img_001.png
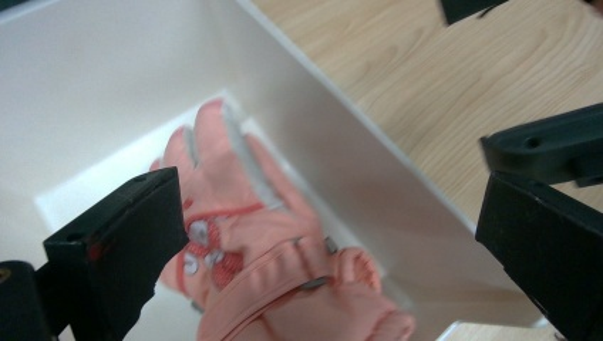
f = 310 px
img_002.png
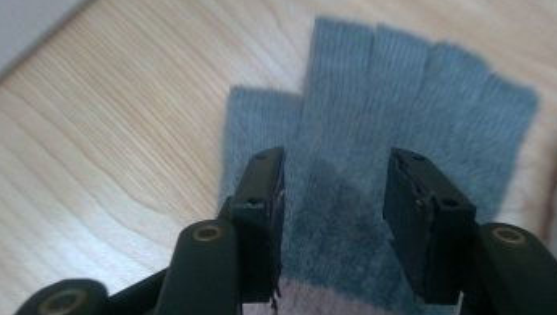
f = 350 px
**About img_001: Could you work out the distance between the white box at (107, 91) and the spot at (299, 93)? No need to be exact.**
Approx. 6 inches

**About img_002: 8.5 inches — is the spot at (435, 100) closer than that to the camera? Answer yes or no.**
Yes

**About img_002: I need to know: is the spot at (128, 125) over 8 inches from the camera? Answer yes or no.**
No

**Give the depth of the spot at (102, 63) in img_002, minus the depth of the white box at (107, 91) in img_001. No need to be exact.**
-4 inches

